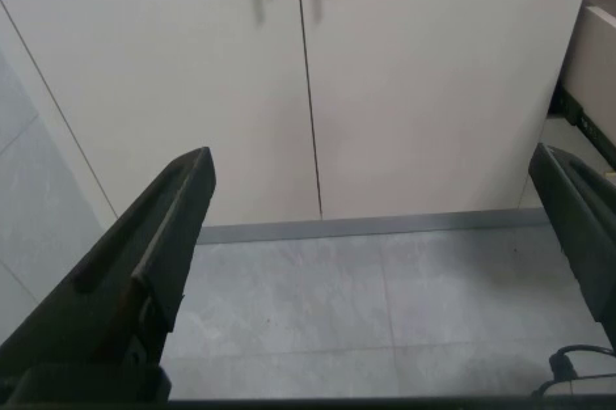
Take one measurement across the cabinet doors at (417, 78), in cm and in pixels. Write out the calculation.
Physical size: about 41.5 cm
Edge pixels: (309, 78), (556, 78)
Apparent size = 556 - 309 = 247 px
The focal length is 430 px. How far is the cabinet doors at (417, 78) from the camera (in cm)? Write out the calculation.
Distance = focal length * physical size / apparent size = 430 * 41.5 / 247 = 72.2 cm
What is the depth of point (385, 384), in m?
0.78
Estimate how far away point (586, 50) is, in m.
0.67
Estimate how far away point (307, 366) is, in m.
0.81
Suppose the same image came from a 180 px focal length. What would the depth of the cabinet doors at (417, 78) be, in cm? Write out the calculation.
Distance = focal length * physical size / apparent size = 180 * 41.5 / 247 = 30.2 cm
